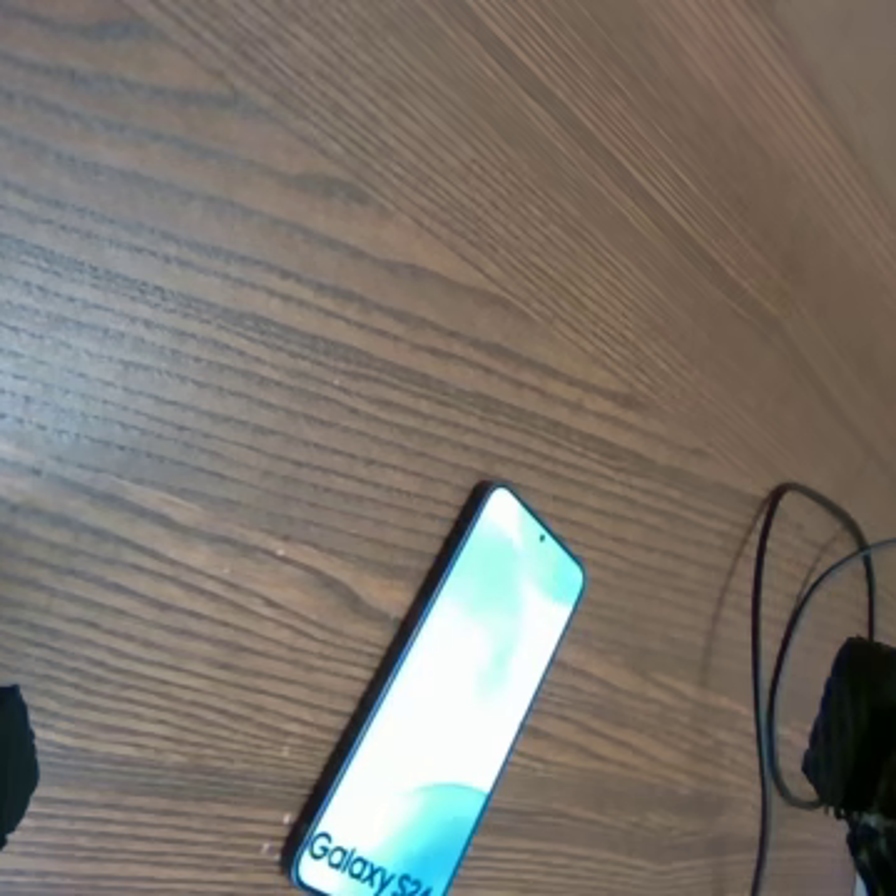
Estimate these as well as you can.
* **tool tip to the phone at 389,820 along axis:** 5 in
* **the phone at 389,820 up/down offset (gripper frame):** down: 7 in
